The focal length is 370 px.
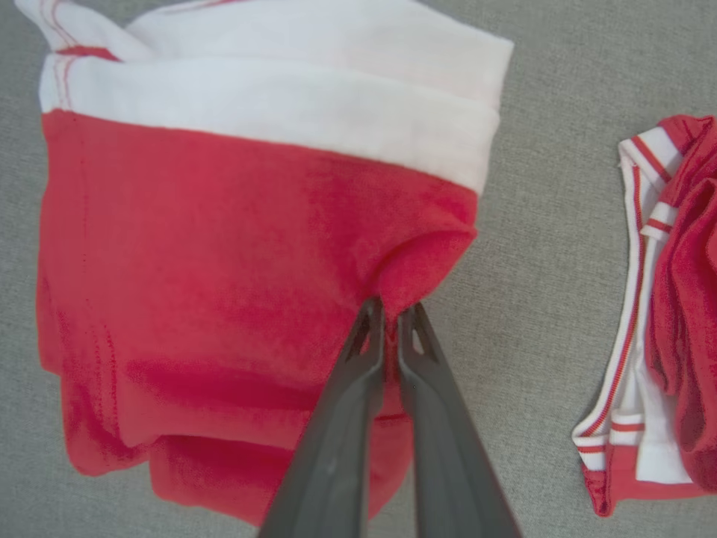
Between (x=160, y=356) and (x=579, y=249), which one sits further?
(x=579, y=249)

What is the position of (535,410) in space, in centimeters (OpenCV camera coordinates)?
(8.3, 6.7, 16.4)

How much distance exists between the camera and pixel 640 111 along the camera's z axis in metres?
0.170

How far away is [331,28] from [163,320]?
12.5cm

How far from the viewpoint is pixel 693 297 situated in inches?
5.55

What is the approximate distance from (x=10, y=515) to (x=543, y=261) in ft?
0.910

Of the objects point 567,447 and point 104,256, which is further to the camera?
point 567,447

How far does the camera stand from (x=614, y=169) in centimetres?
16.7

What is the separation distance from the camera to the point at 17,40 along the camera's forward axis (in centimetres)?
17.4

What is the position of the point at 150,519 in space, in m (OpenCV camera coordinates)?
(-0.095, 0.114, 0.175)

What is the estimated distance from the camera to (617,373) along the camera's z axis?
0.524 feet

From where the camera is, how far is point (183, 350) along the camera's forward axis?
138 millimetres

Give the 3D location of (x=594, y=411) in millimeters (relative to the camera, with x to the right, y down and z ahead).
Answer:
(112, 68, 161)

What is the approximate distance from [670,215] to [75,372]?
0.852 feet

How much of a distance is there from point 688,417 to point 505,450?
0.269 feet

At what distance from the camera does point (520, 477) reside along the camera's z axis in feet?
0.542

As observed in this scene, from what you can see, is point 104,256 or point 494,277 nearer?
point 104,256

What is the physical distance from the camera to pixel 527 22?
0.173 m

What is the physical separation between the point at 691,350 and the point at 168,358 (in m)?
0.209

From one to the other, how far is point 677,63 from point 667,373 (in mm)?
165

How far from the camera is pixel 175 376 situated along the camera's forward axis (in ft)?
0.457
